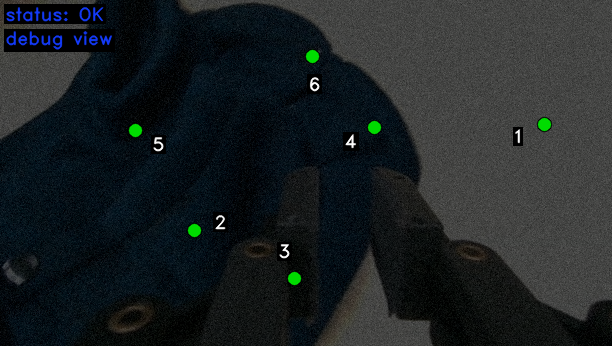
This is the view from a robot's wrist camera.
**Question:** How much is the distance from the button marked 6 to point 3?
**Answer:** Roughly 14.8 centimeters.

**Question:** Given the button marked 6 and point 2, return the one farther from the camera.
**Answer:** The button marked 6, it's more distant.

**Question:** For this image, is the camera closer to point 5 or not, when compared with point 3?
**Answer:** No

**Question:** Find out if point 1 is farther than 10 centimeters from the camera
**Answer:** Yes

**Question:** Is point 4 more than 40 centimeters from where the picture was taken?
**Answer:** No

